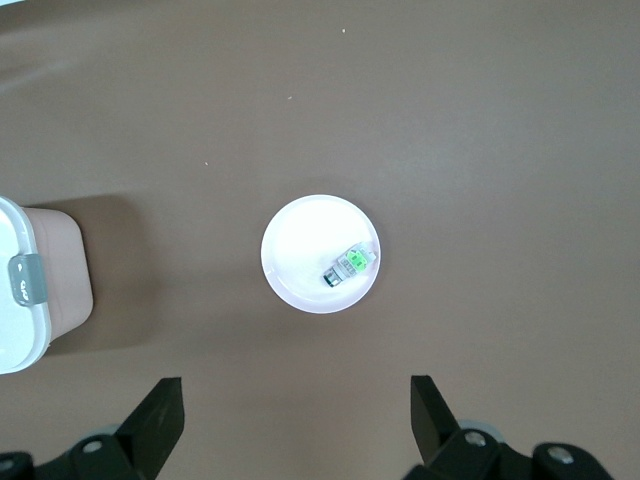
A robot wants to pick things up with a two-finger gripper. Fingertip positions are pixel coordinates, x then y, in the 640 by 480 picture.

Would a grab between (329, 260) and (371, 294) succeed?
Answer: Yes

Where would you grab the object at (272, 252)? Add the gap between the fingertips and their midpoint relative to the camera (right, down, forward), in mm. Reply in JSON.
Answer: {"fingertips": [[327, 259], [339, 314]], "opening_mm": 90, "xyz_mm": [18, 73, 615]}

